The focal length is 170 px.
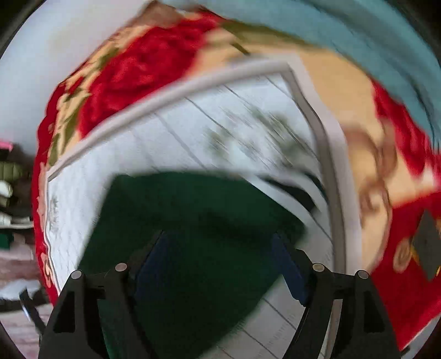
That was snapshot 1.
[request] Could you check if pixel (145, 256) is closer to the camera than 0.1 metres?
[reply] Yes
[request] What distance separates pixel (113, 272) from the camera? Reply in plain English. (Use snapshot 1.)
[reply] The distance from the camera to pixel (113, 272) is 0.061 metres.
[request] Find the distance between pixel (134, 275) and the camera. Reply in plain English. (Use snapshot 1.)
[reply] Pixel (134, 275) lies at roughly 0.062 metres from the camera.
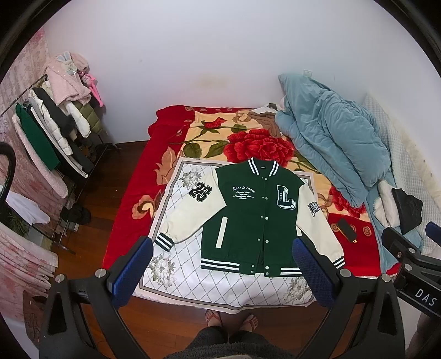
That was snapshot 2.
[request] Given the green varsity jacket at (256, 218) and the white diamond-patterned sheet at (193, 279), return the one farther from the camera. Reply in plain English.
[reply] Comparing the green varsity jacket at (256, 218) with the white diamond-patterned sheet at (193, 279), the object at greater depth is the green varsity jacket.
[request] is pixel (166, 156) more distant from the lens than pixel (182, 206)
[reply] Yes
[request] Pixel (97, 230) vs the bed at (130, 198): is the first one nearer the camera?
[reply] No
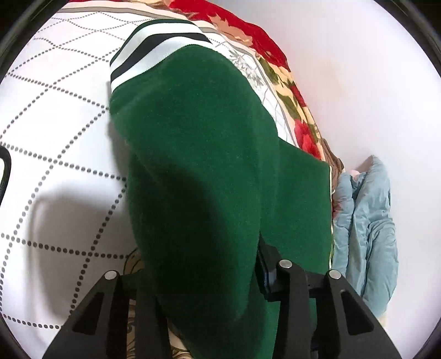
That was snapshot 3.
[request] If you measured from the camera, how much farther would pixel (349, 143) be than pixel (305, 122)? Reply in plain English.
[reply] Relative to the camera, pixel (349, 143) is deeper than pixel (305, 122) by 0.203 metres.
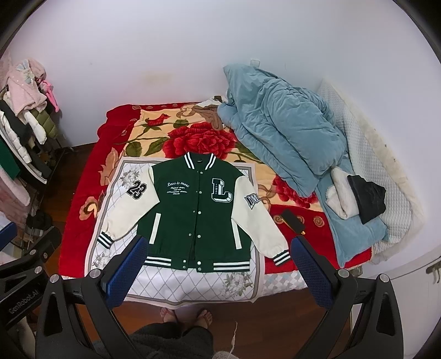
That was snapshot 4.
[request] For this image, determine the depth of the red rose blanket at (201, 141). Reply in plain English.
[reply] The camera is separated from the red rose blanket at (201, 141) by 1.005 metres.
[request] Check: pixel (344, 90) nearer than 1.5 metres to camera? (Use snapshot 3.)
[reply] Yes
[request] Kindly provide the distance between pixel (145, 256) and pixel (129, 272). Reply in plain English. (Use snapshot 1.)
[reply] Between pixel (145, 256) and pixel (129, 272), the distance is 0.014 metres.
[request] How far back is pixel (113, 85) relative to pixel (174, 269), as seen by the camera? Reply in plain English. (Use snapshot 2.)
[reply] Compared with pixel (174, 269), pixel (113, 85) is farther from the lens by 0.446 metres.
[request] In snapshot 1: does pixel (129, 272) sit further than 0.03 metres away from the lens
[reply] Yes
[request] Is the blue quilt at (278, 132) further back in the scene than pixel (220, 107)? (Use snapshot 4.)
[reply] No
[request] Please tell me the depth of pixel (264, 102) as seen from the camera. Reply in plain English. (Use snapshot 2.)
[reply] Seen from the camera, pixel (264, 102) lies at a depth of 1.239 metres.
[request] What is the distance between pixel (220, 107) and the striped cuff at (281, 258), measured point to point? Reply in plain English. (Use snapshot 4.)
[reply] The straight-line distance between pixel (220, 107) and the striped cuff at (281, 258) is 0.983 metres.
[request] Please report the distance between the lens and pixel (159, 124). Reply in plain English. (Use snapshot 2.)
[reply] Pixel (159, 124) has a depth from the camera of 1.151 metres.
